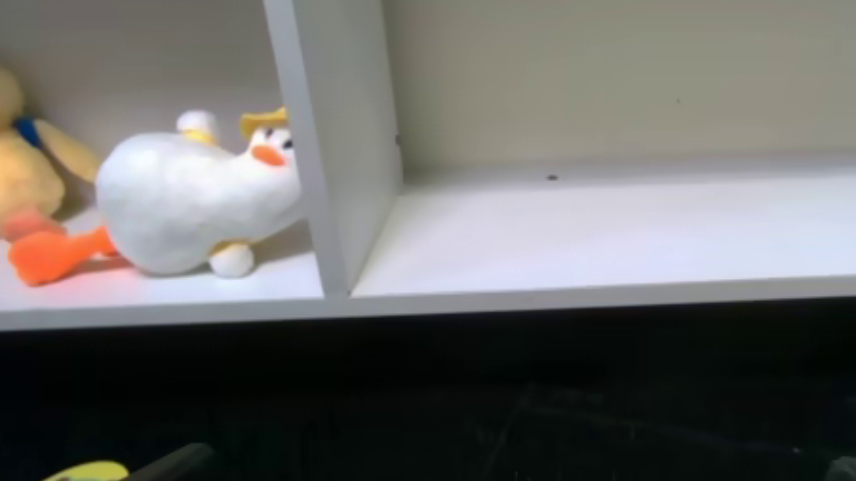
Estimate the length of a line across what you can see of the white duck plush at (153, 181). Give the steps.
Real size ≈ 7.4 cm
Edge pixels: (151, 133), (157, 272)
Size in the image = √((157 − 151)² + (272 − 133)²) = 139 px
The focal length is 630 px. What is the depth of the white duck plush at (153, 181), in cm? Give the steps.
Distance from the camera = focal length × real size / size in the image = 630 × 7.4 / 139 = 33.5 cm
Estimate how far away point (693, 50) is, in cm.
42.8
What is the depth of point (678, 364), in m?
0.394
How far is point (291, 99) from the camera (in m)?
0.273
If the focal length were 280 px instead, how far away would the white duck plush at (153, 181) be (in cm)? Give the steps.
Distance from the camera = focal length × real size / size in the image = 280 × 7.4 / 139 = 14.9 cm
